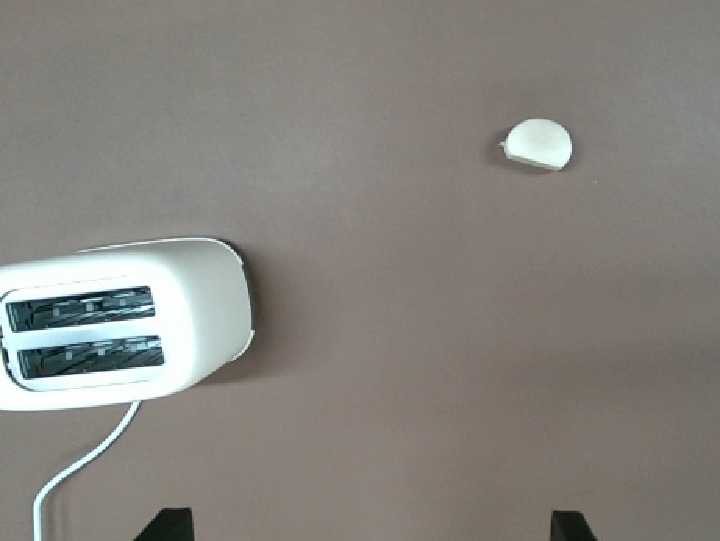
<question>What is the depth value of pixel 111,365?
A) 13 centimetres
B) 34 centimetres
C) 55 centimetres
D) 21 centimetres</question>
<answer>C) 55 centimetres</answer>
<question>Straight-line distance, pixel 14,252 to pixel 299,114?
A) 35 centimetres
B) 20 centimetres</question>
<answer>A) 35 centimetres</answer>
<question>Quick check: how far is pixel 111,365 from pixel 263,222?
A) 6 centimetres
B) 21 centimetres
C) 11 centimetres
D) 39 centimetres</question>
<answer>B) 21 centimetres</answer>
